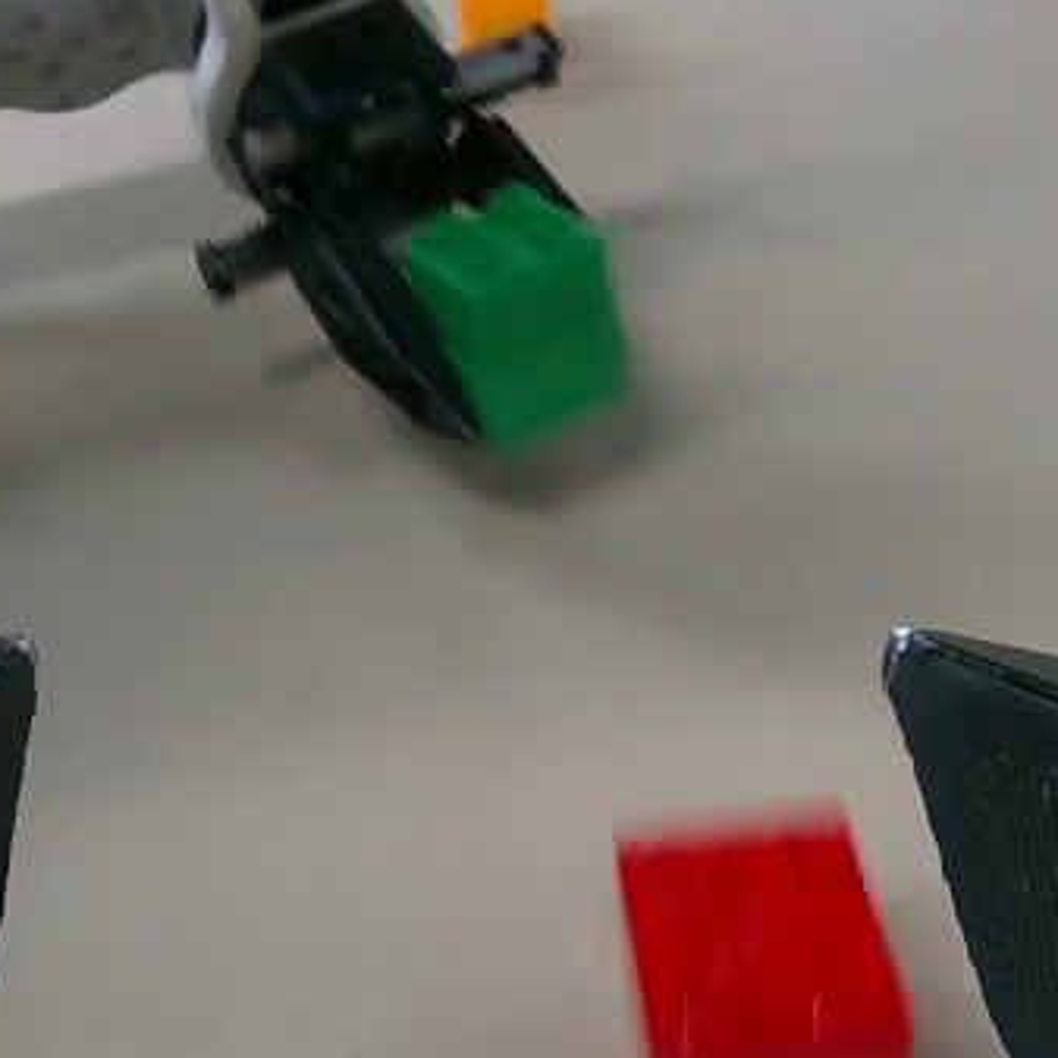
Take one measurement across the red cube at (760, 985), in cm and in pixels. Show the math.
Actual size ≈ 2.9 cm
Edge pixels: (641, 1002), (892, 967)
Size in the image = sqrt((892 - 641)^2 + (1002 - 967)^2) = 253 px
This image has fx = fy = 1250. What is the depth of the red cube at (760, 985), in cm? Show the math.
Depth = focal length * actual size / size in the image = 1250 * 2.9 / 253 = 14.3 cm
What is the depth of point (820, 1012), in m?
0.14
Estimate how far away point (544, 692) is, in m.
0.23
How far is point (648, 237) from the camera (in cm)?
34.0
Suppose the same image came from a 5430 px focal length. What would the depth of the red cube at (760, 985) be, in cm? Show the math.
Depth = focal length * actual size / size in the image = 5430 * 2.9 / 253 = 62.2 cm
